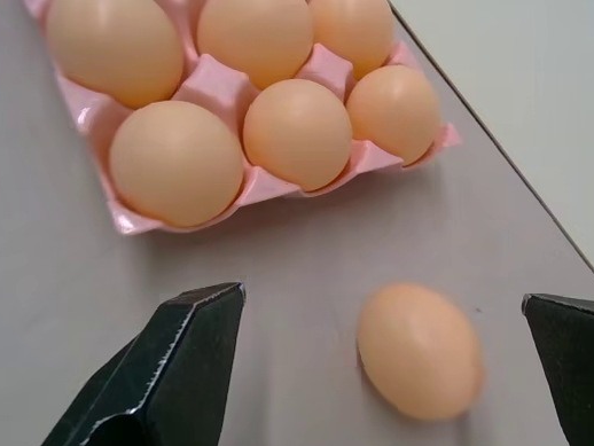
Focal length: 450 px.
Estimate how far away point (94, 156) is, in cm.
13.9
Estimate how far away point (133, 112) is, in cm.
14.3
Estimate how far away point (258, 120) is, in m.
0.163
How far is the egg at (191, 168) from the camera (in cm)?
13.5
